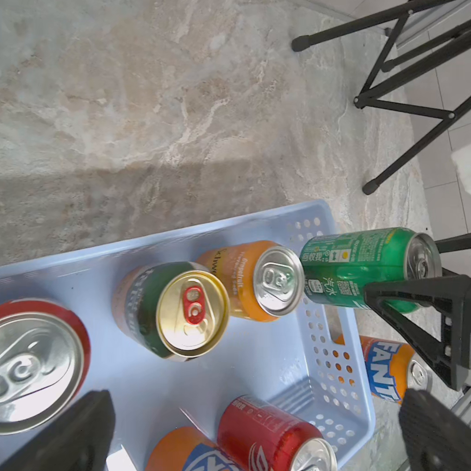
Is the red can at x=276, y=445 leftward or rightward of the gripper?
Right.

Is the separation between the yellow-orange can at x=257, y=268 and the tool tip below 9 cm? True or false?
False.

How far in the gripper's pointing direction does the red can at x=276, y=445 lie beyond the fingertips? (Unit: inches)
~3.5 in.

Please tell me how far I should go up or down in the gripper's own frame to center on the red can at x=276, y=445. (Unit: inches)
Down by 7.1 in.

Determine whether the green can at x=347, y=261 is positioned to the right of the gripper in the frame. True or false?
True.

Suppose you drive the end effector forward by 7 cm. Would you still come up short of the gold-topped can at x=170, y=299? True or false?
True.

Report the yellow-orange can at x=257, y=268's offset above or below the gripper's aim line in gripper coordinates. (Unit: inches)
Down by 2.0 in.

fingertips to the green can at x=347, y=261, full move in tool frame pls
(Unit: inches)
Right by 2.9 in, down by 2.2 in and forward by 6.2 in.

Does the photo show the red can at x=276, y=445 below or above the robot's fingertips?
Below.

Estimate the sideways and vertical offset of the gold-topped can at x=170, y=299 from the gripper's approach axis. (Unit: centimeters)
Left by 5.7 cm and down by 4.4 cm.

